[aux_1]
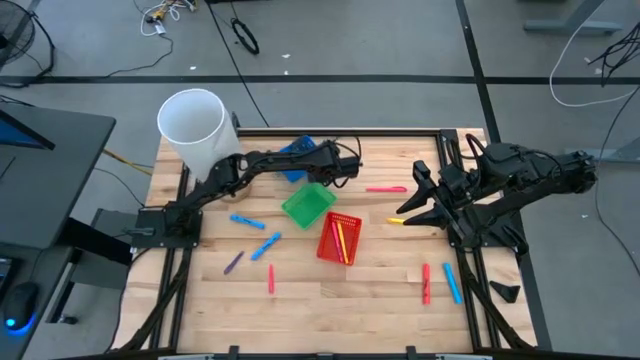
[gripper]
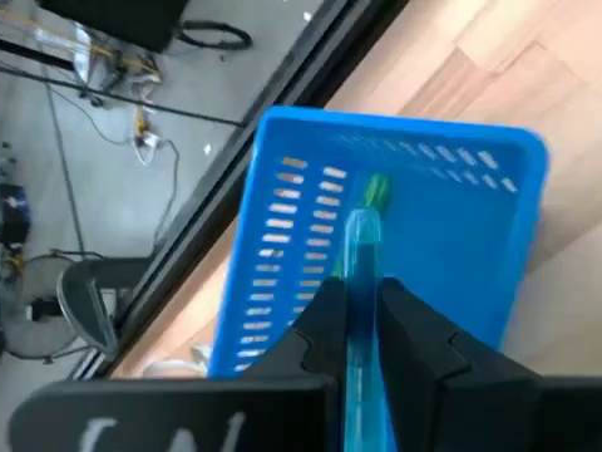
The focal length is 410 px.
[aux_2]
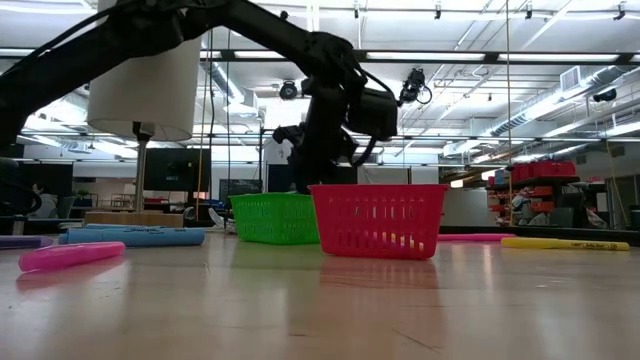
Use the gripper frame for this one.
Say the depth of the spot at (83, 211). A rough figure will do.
Approximately 288 cm.
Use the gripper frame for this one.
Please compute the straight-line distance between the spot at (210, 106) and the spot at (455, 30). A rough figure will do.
Approximately 180 cm.
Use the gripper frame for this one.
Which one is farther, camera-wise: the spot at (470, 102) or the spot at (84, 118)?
The spot at (84, 118).
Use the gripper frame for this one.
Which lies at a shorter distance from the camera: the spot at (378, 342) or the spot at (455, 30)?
The spot at (378, 342).
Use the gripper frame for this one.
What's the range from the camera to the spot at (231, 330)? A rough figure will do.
Approximately 18 cm.
